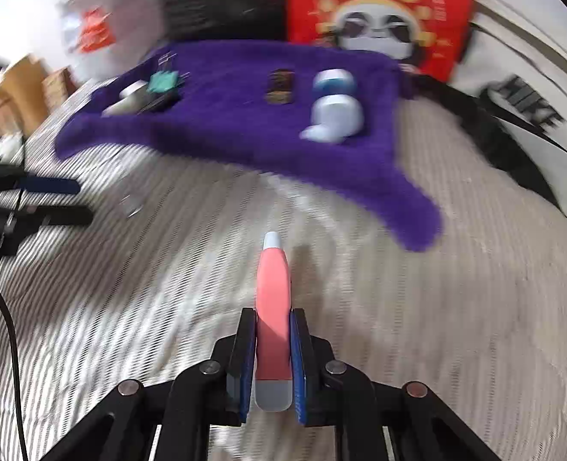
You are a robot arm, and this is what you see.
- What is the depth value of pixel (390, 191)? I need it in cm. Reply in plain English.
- The distance between the lens and pixel (390, 191) is 15.1 centimeters.
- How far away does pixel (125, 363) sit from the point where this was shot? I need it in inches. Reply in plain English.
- From the viewpoint of this photo, pixel (125, 363) is 4.6 inches away.
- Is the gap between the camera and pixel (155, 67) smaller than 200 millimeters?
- No.
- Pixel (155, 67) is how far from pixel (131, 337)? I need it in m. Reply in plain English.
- Pixel (131, 337) and pixel (155, 67) sit about 0.359 meters from each other.
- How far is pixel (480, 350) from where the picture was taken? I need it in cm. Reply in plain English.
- From the lens, pixel (480, 350) is about 11.9 centimeters away.
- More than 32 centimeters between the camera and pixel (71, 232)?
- No.
